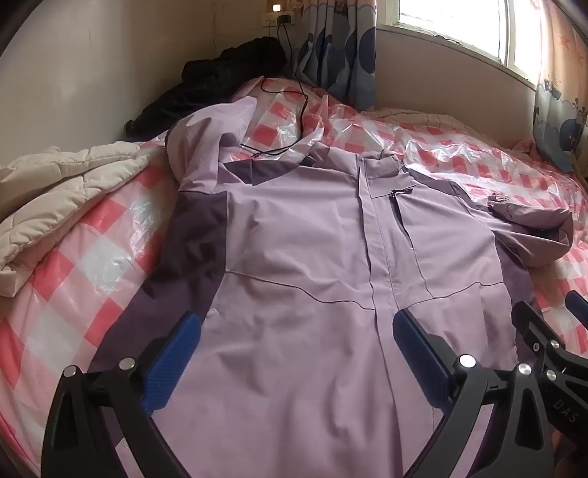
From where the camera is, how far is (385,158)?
0.465 m

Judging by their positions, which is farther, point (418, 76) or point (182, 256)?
point (418, 76)

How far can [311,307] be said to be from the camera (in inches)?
9.00

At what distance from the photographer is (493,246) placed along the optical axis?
278 mm

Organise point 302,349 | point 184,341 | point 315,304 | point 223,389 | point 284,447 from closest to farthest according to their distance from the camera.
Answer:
point 184,341 < point 284,447 < point 223,389 < point 302,349 < point 315,304

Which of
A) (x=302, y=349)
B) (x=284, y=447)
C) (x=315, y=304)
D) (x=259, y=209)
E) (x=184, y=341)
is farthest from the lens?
(x=259, y=209)

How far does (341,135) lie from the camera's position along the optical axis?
0.565 metres

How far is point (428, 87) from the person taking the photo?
70.8cm

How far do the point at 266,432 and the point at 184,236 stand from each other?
0.718 ft

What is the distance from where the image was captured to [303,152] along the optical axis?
0.503m

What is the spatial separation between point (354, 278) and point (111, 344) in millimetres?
279

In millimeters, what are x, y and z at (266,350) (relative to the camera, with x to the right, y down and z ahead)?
(-24, 99, 194)

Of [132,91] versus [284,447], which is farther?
[132,91]

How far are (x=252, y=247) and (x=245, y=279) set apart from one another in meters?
0.038

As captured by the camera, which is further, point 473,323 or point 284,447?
point 473,323

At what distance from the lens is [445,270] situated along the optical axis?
0.837ft

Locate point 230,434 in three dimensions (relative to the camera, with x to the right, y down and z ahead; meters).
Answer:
(-0.050, 0.149, 0.131)

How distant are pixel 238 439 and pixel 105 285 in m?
0.199

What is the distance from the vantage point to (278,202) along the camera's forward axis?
326 mm

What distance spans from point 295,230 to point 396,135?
1.760ft

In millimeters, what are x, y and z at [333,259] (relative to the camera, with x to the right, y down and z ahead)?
(49, 25, 292)

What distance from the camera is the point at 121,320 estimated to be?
183mm

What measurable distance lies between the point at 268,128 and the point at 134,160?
14.74 inches
